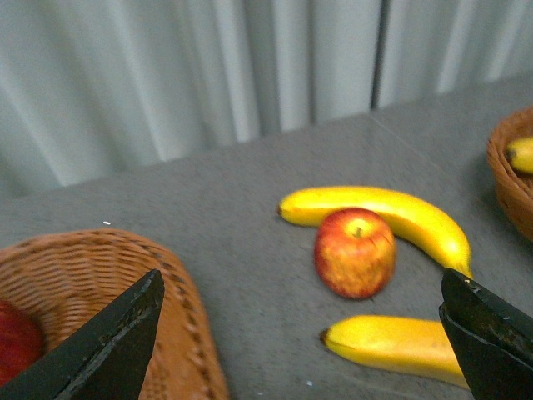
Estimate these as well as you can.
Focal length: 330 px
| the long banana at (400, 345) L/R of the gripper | right |
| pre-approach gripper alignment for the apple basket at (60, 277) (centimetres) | left 19, then down 13 |
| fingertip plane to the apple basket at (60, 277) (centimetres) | 14 |
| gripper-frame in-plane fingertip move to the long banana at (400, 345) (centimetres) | right 8, then down 13 |
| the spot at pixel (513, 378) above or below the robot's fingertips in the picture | below |
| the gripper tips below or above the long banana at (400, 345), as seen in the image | above |
